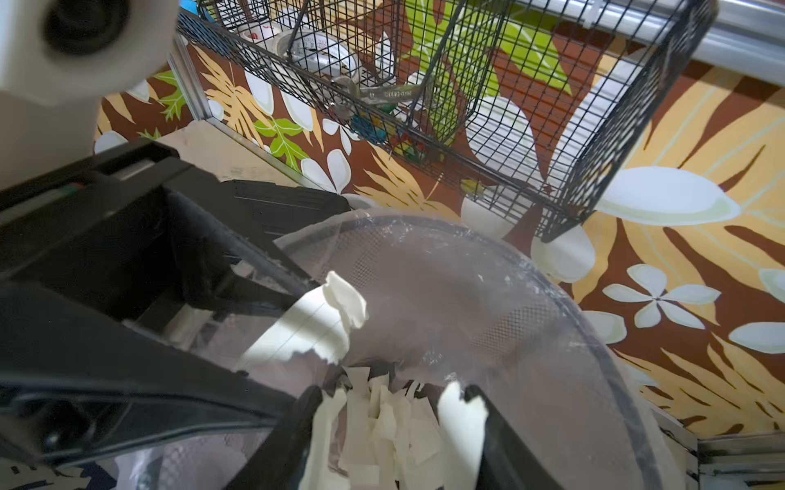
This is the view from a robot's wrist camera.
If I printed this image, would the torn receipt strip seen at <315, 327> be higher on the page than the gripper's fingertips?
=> yes
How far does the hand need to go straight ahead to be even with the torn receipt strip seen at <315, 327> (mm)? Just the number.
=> 28
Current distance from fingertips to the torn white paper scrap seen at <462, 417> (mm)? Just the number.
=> 25
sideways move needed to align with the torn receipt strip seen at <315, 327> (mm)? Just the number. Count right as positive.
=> -33
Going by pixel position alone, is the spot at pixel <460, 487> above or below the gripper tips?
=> below
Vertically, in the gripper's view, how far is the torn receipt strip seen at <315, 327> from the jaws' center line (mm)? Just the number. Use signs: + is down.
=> -5
